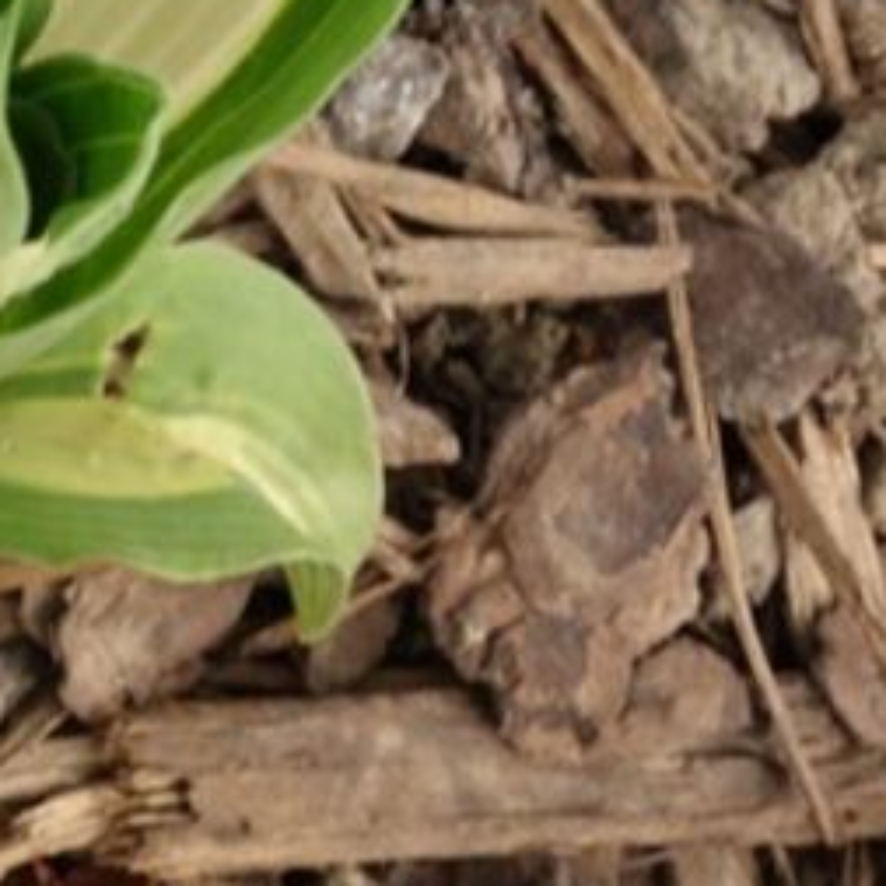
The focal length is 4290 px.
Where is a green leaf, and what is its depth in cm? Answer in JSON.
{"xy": [166, 439], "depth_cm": 41.7}
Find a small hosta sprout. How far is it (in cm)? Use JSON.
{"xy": [103, 159], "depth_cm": 37.9}
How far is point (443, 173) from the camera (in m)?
0.471
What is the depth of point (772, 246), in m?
0.471
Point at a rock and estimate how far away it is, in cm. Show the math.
Pixel: (576, 555)
Opposite edges: (516, 744), (635, 355)
Apparent size = sqrt((635 - 516)^2 + (744 - 355)^2) = 407 px
True size: about 4.3 cm
Distance from the camera = focal length * true size / apparent size = 4290 * 4.3 / 407 = 45.3 cm
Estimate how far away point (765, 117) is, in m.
0.482
